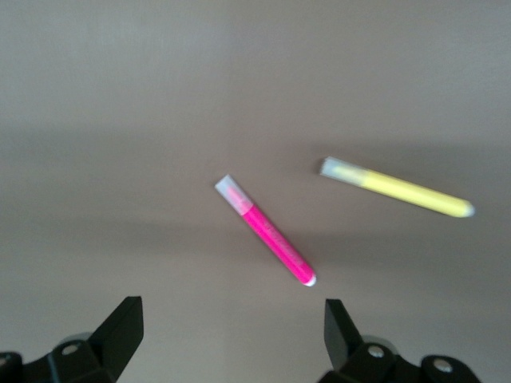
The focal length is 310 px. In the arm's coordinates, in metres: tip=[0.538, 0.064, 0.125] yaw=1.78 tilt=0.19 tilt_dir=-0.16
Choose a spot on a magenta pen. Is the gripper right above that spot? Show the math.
Magenta pen: pixel (227, 187)
Spot straight below the gripper: (253, 219)
Gap right in the image ≈ -0.022 m
Gap up in the image ≈ 0.029 m
Image right, in the arm's axes = (cos(yaw), sin(yaw)) = (cos(1.78), sin(1.78)) = (-0.208, 0.978)
Image up, in the arm's axes = (-sin(yaw), cos(yaw)) = (-0.978, -0.208)
Move = gap right × image right + gap up × image up = -0.022 × (-0.208, 0.978) + 0.029 × (-0.978, -0.208) = (-0.024, -0.028) m
Goal = tip + move = (0.538, 0.064) + (-0.024, -0.028) = (0.514, 0.036) m
Distance to move = √((-0.024)² + (-0.028)²) = 0.037 m
Lined up (within 0.02 m)? 0.037 ≥ 0.02, so no
